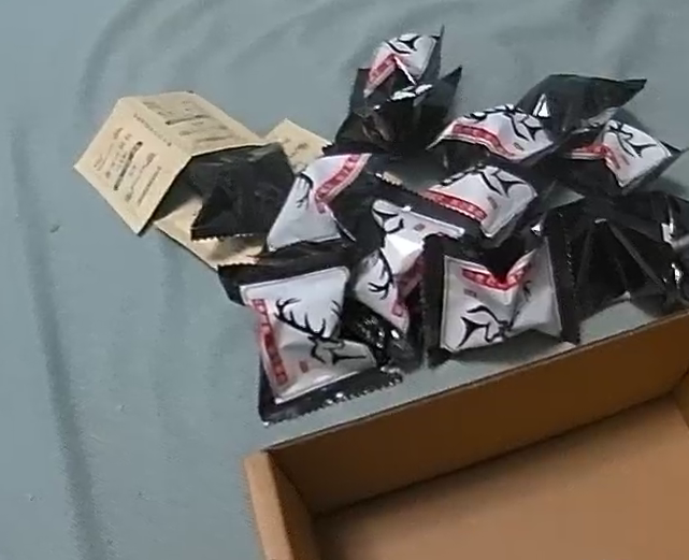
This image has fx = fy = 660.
(1) Is the separation between the spot at x=163, y=176 and the camera under 700 millimetres?
(A) Yes (B) No
Solution: A
(2) In three-dimensional space, how far apart are the spot at x=163, y=176 and the spot at x=454, y=180?
(A) 23 millimetres (B) 43 millimetres (C) 78 millimetres (D) 144 millimetres
Solution: D
(3) In this picture, how far from the camera is the spot at x=431, y=266?
(A) 269 millimetres (B) 522 millimetres
Solution: A
(4) From this vantage point, how far off is the spot at x=327, y=508?
(A) 881 millimetres (B) 238 millimetres (C) 458 millimetres
Solution: B
(5) Please tell me the depth of the spot at x=454, y=180 as seen from the camera.
(A) 291 millimetres (B) 201 millimetres
Solution: A
